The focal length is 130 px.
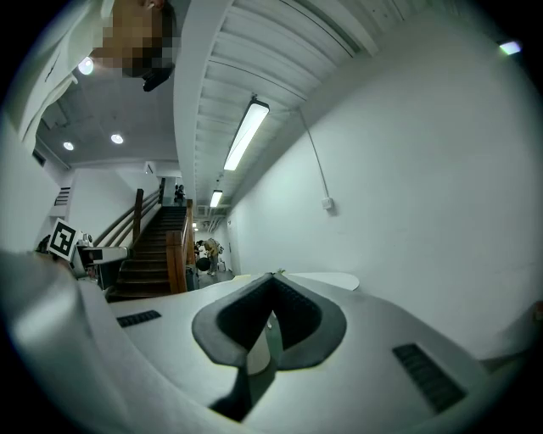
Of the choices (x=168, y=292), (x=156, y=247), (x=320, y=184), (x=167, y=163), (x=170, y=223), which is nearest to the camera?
(x=320, y=184)

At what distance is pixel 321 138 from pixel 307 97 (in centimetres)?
64.0

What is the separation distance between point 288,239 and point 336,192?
832 mm

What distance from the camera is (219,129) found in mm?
1490

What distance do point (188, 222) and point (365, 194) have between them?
363.4 cm

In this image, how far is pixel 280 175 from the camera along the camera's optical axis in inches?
67.70

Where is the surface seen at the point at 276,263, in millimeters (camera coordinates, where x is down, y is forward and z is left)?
(746, 1829, -32)

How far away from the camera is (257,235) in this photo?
7.806 ft

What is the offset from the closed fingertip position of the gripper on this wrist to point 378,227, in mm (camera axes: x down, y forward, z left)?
(44, 612, -713)

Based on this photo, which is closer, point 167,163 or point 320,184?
point 320,184

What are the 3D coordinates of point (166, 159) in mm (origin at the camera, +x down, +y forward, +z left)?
(-2587, 4828, 5180)

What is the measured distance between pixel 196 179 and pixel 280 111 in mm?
2336

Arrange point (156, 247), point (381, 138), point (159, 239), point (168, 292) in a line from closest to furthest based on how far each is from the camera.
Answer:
point (381, 138) < point (168, 292) < point (156, 247) < point (159, 239)

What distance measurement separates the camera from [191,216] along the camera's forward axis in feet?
10.233

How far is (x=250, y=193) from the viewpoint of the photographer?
266.2 centimetres

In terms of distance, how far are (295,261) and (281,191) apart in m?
0.914

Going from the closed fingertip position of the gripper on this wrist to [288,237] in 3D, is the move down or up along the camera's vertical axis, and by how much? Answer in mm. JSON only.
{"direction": "down", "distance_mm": 255}

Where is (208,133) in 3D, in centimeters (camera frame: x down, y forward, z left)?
(-113.2, 152.0, 93.1)

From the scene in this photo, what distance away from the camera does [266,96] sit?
1.128 m

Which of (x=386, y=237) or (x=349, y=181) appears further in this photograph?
(x=349, y=181)

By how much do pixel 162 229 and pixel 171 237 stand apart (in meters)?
2.905

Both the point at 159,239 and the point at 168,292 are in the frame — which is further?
the point at 159,239

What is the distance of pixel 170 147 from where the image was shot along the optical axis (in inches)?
167.27

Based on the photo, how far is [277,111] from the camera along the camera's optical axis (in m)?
1.354

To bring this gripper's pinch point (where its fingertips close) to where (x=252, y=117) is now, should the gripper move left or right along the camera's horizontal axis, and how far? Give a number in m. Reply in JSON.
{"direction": "left", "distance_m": 0.201}

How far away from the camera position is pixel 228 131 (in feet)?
5.158

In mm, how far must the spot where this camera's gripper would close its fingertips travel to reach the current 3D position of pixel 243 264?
3534
